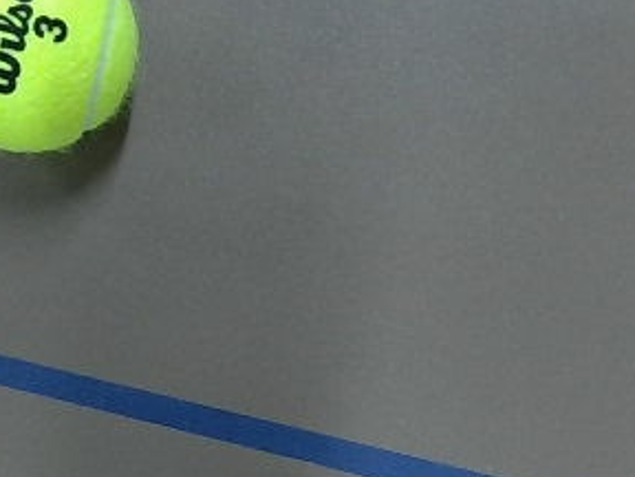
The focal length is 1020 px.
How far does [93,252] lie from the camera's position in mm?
342

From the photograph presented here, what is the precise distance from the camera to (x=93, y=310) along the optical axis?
1.121 ft

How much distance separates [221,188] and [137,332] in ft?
0.185

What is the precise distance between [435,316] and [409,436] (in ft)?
0.131

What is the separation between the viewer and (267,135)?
1.133 ft

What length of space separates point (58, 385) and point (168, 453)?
0.143 ft

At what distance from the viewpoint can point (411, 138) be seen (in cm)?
34.7

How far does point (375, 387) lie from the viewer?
344 mm

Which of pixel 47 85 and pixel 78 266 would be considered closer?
pixel 47 85

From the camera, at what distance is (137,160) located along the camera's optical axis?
34.4cm

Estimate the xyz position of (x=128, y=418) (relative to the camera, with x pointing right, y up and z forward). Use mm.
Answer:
(-63, -61, 341)

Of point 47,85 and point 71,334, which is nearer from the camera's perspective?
point 47,85

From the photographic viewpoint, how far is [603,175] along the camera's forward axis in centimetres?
34.8

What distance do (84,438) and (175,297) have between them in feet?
0.185

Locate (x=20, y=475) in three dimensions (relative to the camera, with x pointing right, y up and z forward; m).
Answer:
(-0.100, -0.080, 0.339)

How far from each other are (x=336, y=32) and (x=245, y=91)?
0.037 meters

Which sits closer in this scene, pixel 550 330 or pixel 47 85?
pixel 47 85

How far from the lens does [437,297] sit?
1.133 ft

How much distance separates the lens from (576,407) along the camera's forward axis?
34.5 centimetres

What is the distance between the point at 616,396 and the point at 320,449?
96 mm

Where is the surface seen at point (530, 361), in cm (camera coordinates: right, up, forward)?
(6.8, -3.9, 34.5)
